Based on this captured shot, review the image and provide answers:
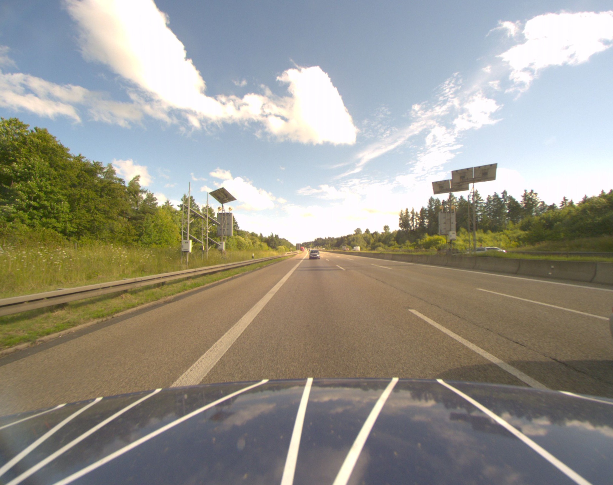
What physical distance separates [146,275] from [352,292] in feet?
35.7

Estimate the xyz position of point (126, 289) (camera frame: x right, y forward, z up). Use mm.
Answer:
(-5295, 7493, -1404)

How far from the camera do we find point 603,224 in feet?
120

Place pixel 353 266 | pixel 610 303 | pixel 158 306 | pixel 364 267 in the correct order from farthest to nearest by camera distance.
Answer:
pixel 353 266
pixel 364 267
pixel 158 306
pixel 610 303

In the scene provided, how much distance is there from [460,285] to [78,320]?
41.1 feet

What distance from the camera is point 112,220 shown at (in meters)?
56.6

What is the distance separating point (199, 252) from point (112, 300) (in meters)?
13.0

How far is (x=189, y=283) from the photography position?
1176 centimetres

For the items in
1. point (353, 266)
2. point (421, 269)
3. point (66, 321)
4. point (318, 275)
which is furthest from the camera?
point (353, 266)

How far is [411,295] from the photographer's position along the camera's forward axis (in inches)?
338

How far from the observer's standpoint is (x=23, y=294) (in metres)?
8.00

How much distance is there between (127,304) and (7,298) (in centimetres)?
338

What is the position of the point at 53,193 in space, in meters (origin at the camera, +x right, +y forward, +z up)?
(-35.53, 36.49, 6.79)

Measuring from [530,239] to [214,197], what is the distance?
59562 millimetres

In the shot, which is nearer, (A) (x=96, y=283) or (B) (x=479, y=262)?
(A) (x=96, y=283)

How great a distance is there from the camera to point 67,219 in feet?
126

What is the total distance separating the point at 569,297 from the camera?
336cm

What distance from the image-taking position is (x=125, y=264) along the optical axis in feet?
41.9

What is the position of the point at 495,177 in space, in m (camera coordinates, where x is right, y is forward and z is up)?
(13.54, 17.94, 4.63)

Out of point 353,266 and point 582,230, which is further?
point 582,230

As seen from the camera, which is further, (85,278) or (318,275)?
(318,275)

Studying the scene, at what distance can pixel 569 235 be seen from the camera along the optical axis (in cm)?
4071

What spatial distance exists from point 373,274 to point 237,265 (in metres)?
9.58
